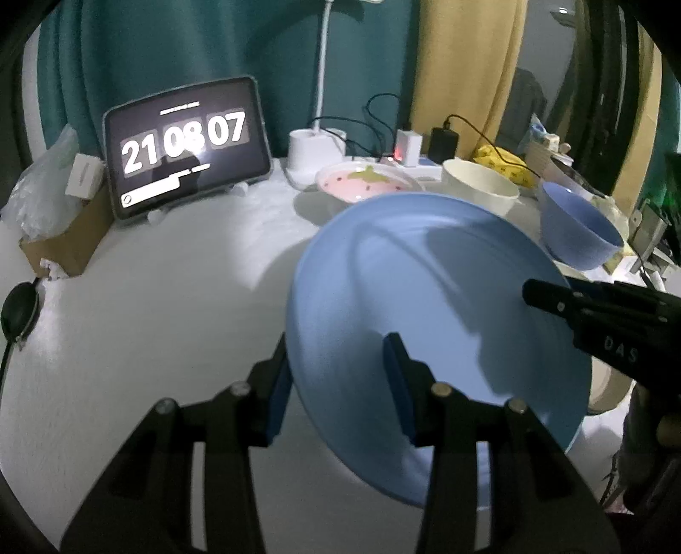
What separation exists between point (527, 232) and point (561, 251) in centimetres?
8.1

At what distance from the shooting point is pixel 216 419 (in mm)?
61

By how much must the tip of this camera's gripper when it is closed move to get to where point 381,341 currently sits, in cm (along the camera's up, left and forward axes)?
(0.1, -2.2, -0.1)

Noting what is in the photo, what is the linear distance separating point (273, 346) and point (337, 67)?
16.03 inches

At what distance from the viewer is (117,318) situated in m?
0.18

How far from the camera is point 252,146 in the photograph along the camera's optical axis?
1.108 feet

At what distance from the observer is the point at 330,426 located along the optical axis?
0.09m

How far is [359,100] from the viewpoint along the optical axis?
14.98 inches

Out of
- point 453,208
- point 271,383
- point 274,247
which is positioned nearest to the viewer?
point 271,383

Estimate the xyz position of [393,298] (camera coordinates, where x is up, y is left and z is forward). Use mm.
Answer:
(-13, -31, 147)

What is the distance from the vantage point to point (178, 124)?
27.0cm

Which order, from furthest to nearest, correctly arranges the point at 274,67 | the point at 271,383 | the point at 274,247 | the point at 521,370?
the point at 274,67, the point at 274,247, the point at 521,370, the point at 271,383

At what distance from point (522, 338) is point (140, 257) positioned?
36.6 cm

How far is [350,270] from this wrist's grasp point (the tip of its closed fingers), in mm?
42

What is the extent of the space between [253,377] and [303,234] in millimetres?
216

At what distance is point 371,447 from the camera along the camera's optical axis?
3.37 inches

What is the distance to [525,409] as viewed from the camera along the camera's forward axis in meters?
0.06

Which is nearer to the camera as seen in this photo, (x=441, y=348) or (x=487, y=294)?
(x=441, y=348)

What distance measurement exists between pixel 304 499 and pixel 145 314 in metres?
0.20

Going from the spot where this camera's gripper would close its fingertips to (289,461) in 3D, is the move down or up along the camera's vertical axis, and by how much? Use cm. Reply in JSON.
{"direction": "down", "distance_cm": 7.8}

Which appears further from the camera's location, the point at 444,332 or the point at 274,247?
the point at 274,247

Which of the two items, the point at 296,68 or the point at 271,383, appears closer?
the point at 271,383

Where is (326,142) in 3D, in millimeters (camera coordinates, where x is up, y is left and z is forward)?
(201, 18, 360)

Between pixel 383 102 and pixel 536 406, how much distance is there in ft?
1.59

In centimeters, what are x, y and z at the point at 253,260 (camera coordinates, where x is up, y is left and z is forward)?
(1.4, 8.3, 25.0)

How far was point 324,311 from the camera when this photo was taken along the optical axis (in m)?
0.13

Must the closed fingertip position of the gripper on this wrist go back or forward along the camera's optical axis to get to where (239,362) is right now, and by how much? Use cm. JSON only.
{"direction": "forward", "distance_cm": 4.2}
